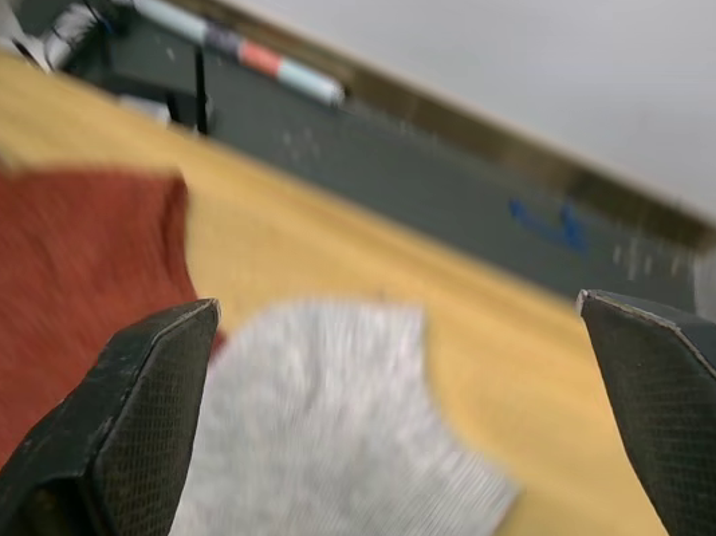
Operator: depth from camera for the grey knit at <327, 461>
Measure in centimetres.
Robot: 16.3 centimetres
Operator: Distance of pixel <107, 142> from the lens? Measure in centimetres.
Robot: 21.4 centimetres
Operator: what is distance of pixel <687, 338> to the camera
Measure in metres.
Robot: 0.074 metres
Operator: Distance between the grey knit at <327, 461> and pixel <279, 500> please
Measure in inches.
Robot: 0.7 inches
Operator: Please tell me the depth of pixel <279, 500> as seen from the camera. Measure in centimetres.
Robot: 15.6 centimetres
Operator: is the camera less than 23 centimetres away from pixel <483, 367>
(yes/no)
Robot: Yes
